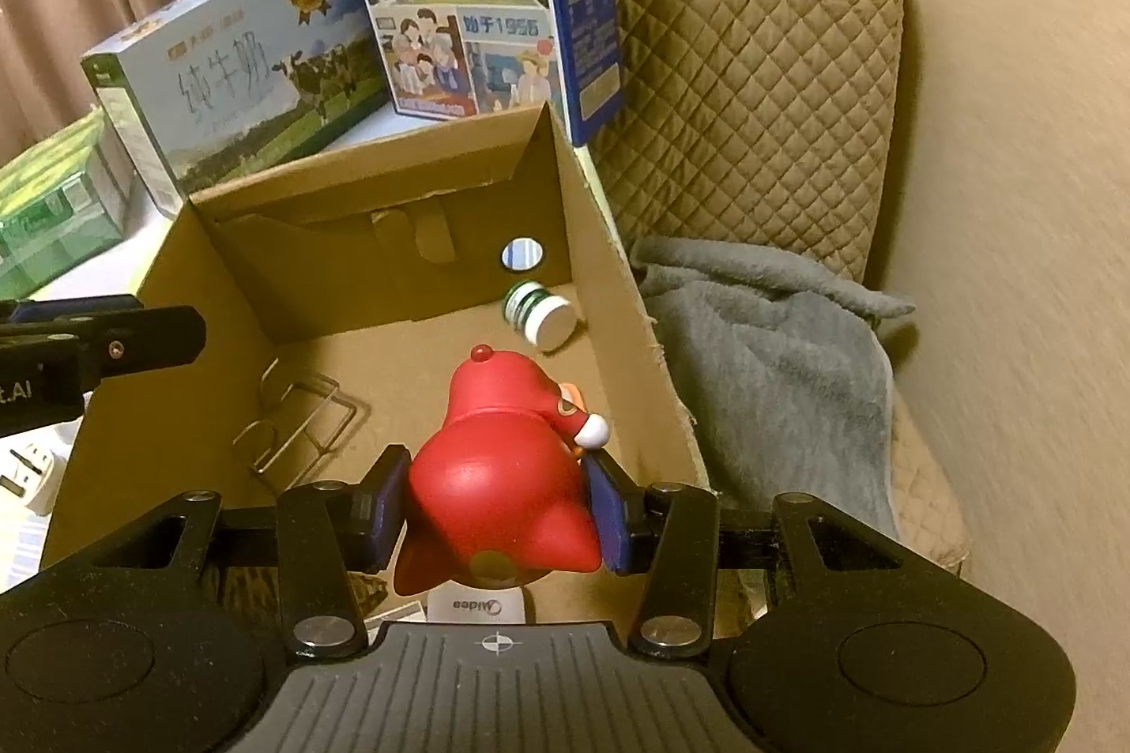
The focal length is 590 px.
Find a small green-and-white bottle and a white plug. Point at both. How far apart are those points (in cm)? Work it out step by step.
Small green-and-white bottle: at (540, 310), depth: about 33.7 cm
White plug: at (36, 472), depth: about 32.3 cm
Offset across the image: about 37.8 cm
Depth offset = 33.7 - 32.3 = 1.4 cm
Distance = sqrt(offset across the image^2 + depth offset^2) = sqrt(37.8^2 + 1.4^2) = 37.8 cm
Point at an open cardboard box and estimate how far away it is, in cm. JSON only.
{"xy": [127, 445], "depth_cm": 21.5}
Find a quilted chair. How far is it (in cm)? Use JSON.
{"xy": [751, 34], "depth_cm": 52.7}
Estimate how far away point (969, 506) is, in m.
0.580
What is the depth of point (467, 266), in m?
0.361
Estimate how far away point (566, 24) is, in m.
0.421
